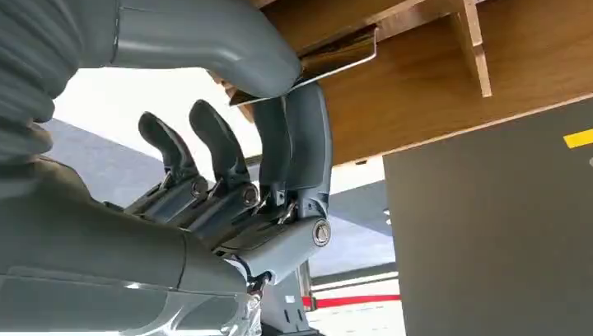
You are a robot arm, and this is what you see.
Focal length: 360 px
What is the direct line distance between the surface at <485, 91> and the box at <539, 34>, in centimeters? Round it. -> 4 cm
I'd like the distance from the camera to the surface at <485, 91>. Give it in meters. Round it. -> 0.15 m
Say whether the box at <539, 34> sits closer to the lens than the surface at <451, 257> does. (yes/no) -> yes
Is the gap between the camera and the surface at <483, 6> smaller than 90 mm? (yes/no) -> no
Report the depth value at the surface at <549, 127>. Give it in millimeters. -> 282 mm
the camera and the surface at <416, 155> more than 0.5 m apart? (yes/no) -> no
